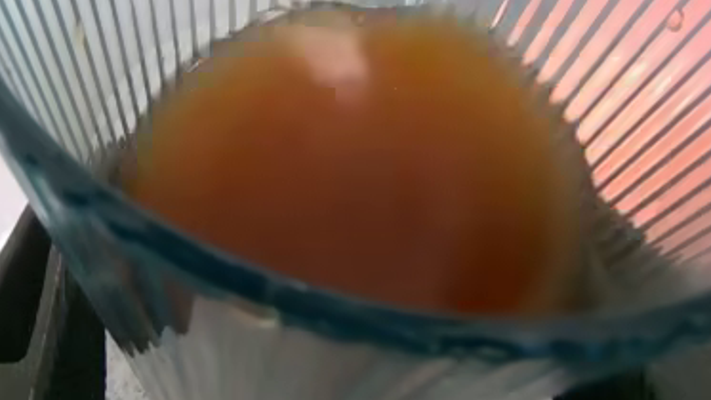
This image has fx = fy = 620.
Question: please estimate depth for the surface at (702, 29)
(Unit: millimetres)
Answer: Roughly 96 millimetres from the viewpoint.

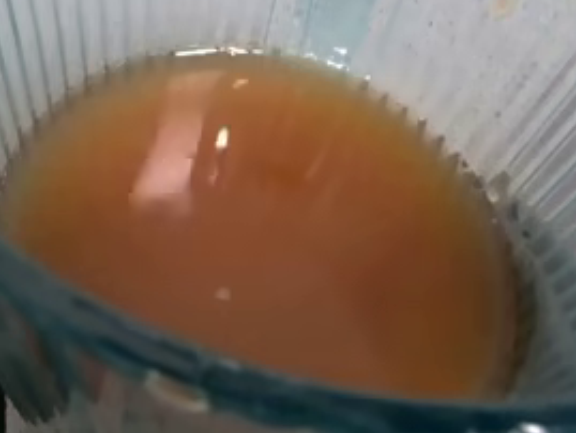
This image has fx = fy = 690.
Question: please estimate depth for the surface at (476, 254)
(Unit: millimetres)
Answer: Roughly 118 millimetres from the viewpoint.

